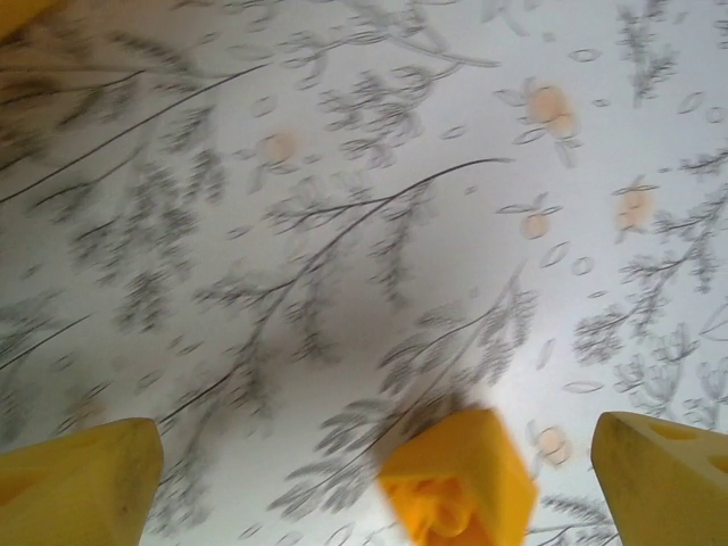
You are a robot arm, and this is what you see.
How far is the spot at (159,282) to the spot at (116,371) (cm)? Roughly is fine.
3 centimeters

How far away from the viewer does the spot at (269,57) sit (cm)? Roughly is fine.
14 centimeters

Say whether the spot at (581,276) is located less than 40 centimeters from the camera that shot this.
Yes

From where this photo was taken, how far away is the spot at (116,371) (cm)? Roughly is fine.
13 centimeters

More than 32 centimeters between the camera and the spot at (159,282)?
No

